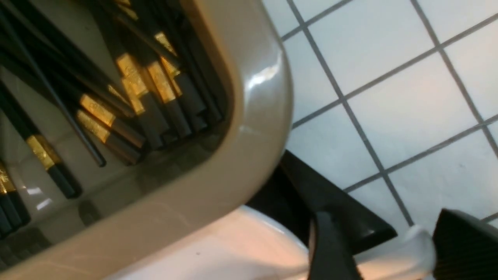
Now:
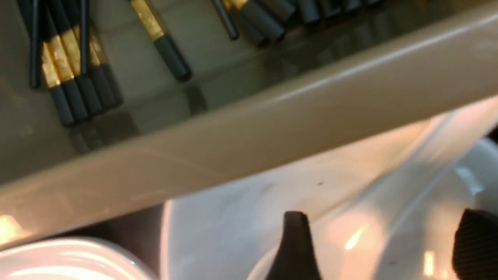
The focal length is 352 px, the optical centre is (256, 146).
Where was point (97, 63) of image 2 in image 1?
[4, 192]
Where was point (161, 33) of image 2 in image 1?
[52, 163]
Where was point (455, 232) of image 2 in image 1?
out of view
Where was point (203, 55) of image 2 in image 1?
[90, 174]
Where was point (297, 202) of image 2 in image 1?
out of view
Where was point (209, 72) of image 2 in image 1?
[96, 188]
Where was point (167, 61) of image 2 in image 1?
[59, 184]
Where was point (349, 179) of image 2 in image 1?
[214, 263]
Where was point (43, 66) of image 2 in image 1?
out of view
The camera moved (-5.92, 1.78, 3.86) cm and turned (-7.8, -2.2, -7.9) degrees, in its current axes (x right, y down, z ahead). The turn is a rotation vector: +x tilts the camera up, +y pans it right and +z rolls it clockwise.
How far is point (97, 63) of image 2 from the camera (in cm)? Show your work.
Same point in image 1: (4, 192)
Lens distortion: small
Without the rotation = (4, 192) rotated by (7.8, 2.2, 7.9) degrees = (24, 110)
Parallax in x = 24 - 97 = -73 px
Pixels from centre = 24 - 256 = -232 px
Depth = (focal length × move right - pixels from centre × move ahead) / parallax = (352 × (-5.92) - (-232) × 3.86) / (-73) = (-2083.84 - (-895.52)) / (-73) = -1188.32 / (-73) = 16.3 cm
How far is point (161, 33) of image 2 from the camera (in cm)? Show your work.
Same point in image 1: (52, 163)
Lens distortion: small
Without the rotation = (52, 163) rotated by (7.8, 2.2, 7.9) degrees = (71, 88)
Parallax in x = 71 - 161 = -90 px
Pixels from centre = 71 - 256 = -185 px
Depth = (focal length × move right - pixels from centre × move ahead) / parallax = (352 × (-5.92) - (-185) × 3.86) / (-90) = (-2083.84 - (-714.1)) / (-90) = -1369.74 / (-90) = 15.2 cm
